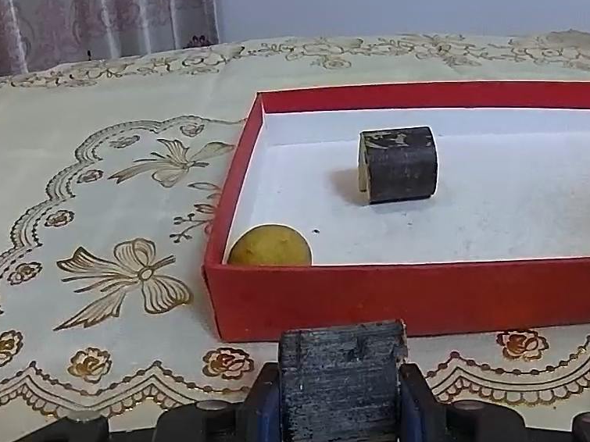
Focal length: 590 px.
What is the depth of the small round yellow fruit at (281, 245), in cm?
22.5
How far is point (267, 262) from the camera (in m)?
0.212
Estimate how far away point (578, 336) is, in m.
0.206
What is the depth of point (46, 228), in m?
0.289
